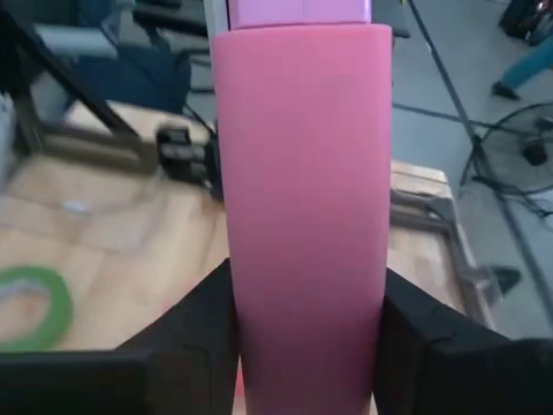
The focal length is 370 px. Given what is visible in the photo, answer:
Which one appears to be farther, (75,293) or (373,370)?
(75,293)

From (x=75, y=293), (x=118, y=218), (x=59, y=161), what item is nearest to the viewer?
(x=75, y=293)

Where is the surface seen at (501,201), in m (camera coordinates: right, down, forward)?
(1.310, -0.037, 2.216)

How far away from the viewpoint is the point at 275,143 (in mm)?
66

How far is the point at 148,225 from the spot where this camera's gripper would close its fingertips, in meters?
0.49

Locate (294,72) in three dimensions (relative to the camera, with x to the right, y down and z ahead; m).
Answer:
(0.003, -0.023, 0.063)

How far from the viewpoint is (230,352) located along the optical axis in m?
0.08

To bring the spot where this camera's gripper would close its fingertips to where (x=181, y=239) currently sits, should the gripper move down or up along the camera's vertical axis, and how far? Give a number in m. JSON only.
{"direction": "down", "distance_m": 0.029}

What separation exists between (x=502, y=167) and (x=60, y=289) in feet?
7.61

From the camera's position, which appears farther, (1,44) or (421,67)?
(421,67)

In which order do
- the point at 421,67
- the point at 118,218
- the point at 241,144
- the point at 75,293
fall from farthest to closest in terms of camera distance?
the point at 421,67
the point at 118,218
the point at 75,293
the point at 241,144

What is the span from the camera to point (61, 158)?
2.044 feet

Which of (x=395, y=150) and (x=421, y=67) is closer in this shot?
(x=395, y=150)

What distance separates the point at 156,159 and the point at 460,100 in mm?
3067

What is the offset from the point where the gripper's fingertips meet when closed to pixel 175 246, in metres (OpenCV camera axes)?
(-0.156, 0.038, 0.437)

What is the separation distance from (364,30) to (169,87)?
1397mm

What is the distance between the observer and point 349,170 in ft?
0.22

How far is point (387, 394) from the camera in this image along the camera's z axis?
3.07 inches

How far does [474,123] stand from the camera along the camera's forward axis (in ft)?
9.24

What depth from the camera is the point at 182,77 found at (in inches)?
55.11

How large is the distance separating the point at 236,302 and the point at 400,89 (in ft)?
10.64

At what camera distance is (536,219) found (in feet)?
7.06

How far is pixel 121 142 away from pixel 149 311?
1.075 feet

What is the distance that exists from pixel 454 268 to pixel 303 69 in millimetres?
629

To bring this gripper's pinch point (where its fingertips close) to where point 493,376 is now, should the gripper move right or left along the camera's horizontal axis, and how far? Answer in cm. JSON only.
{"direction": "right", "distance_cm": 2.2}

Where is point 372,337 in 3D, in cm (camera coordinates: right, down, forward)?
(2.1, 2.8, 8.1)

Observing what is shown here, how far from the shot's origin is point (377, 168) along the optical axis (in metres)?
0.07
